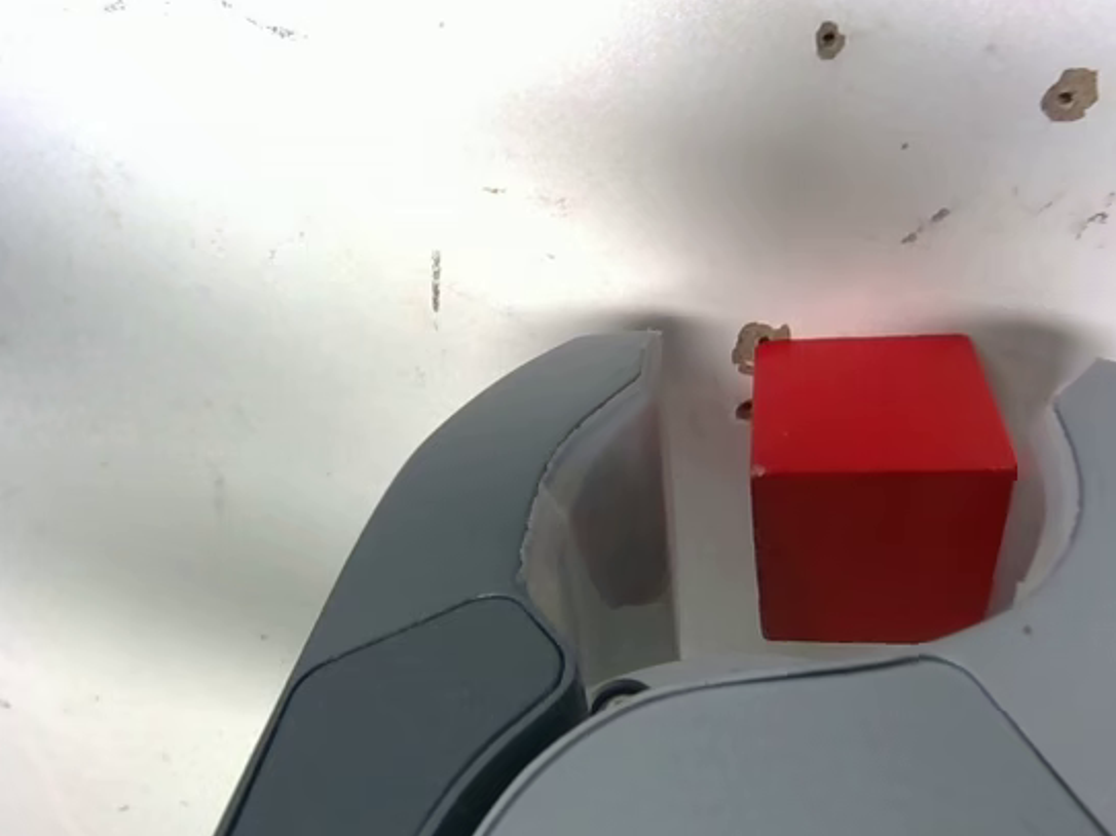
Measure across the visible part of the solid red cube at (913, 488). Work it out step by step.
True size ≈ 3.8 cm
Edge pixels: (753, 488), (1014, 488)
Size in the image = 1014 - 753 = 261 px
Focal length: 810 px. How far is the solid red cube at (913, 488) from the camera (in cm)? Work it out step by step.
Depth = focal length · true size / size in the image = 810 · 3.8 / 261 = 11.8 cm
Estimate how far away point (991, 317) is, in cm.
14.6
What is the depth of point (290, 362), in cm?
16.9
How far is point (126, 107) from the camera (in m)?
0.141
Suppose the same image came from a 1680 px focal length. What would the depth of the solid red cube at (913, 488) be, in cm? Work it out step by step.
Depth = focal length · true size / size in the image = 1680 · 3.8 / 261 = 24.5 cm
